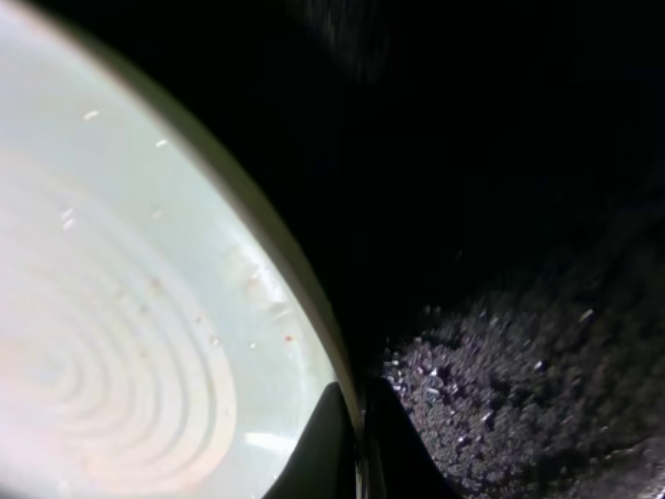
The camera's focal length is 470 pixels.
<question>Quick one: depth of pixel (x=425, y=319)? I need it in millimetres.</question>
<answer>93 millimetres</answer>
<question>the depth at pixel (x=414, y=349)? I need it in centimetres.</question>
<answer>9.8 centimetres</answer>
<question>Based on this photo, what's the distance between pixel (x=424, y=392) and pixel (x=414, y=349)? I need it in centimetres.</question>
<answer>1.2 centimetres</answer>
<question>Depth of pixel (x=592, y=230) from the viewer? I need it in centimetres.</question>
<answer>7.6 centimetres</answer>
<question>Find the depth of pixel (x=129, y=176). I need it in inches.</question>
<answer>3.5 inches</answer>
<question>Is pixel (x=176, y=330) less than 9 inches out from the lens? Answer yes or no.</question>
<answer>Yes</answer>
